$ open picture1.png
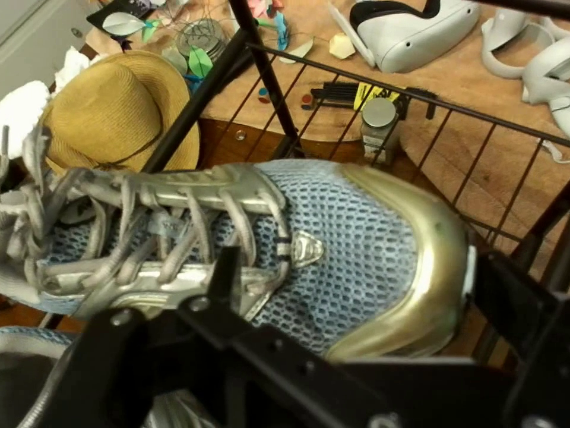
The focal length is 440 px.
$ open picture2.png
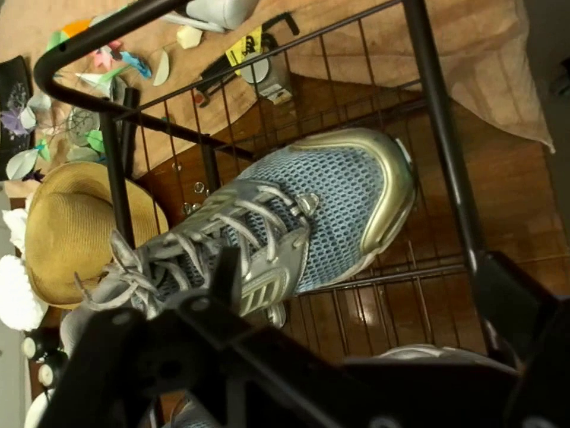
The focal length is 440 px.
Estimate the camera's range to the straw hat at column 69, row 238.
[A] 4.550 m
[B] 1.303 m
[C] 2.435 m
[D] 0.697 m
D

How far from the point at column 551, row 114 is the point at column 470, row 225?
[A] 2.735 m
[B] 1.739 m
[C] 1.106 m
C

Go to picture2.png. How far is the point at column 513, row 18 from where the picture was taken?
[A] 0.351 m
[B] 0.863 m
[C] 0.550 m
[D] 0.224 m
C

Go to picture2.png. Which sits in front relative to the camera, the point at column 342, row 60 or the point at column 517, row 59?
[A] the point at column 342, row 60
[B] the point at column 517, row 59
B

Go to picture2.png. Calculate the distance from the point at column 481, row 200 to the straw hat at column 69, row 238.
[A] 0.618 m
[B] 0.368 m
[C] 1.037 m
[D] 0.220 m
A

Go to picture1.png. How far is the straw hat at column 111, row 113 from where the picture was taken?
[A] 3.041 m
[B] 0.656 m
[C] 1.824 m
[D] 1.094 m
B

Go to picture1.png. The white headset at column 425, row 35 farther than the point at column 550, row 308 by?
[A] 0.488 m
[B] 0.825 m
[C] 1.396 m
A

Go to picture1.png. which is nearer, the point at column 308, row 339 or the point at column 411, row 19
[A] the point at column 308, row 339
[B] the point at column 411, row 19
A

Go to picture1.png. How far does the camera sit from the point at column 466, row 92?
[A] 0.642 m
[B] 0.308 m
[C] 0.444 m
A

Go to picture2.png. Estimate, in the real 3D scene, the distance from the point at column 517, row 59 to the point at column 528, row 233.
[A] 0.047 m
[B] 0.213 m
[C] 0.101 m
B

